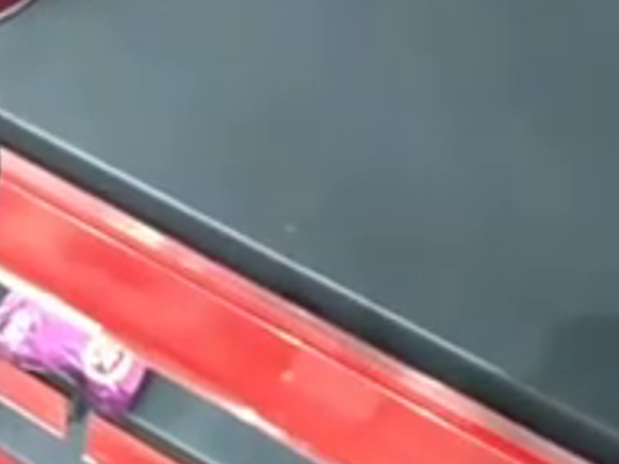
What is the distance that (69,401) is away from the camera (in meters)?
0.669

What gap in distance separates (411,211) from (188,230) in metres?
0.054

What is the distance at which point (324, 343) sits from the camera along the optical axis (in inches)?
9.63

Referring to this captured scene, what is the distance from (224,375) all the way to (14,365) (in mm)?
452

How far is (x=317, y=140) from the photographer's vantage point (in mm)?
267

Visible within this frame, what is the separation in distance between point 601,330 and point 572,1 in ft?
0.310

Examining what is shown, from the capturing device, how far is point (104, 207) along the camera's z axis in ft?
0.850

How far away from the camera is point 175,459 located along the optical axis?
653mm

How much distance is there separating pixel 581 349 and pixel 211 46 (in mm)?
122

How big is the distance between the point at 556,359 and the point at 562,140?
58mm

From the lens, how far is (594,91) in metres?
0.272

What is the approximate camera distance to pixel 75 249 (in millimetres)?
265

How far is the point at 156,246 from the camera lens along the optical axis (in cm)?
25.5

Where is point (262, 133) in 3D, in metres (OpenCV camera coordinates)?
(-0.012, -0.025, 0.268)

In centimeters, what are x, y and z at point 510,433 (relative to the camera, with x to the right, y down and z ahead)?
(4.4, 4.4, 23.4)

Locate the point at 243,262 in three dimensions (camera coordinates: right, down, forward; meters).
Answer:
(-0.015, 0.007, 0.254)

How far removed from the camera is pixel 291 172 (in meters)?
0.263
